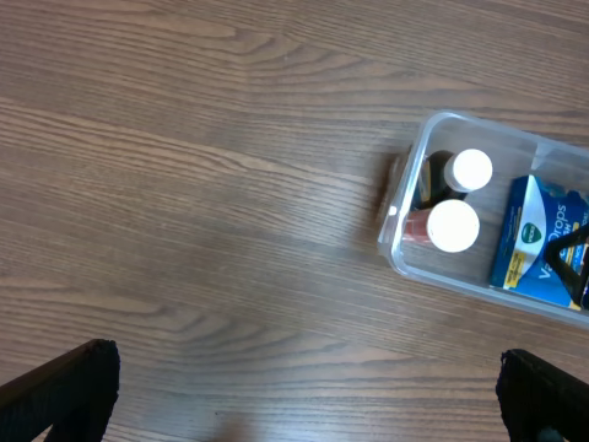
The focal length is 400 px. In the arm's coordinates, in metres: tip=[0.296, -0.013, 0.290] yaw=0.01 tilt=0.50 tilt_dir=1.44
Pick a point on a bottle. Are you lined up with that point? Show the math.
Bottle: pixel (457, 173)
Spot straight below the gripper: (283, 268)
Error right in the image ≈ 0.123 m
Error up in the image ≈ 0.077 m
Image right, in the arm's axes = (cos(yaw), sin(yaw)) = (cos(0.01), sin(0.01)) = (1.000, 0.010)
Image up, in the arm's axes = (-sin(yaw), cos(yaw)) = (-0.010, 1.000)
Move = error right * image right + error up * image up = 0.123 * (1.000, 0.010) + 0.077 * (-0.010, 1.000) = (0.122, 0.078) m
New position = tip + move = (0.296, -0.013) + (0.122, 0.078) = (0.418, 0.065) m
Distance to move = sqrt(0.122^2 + 0.078^2) = 0.145 m
Lined up (within 0.02 m)? 0.145 >= 0.02, so no
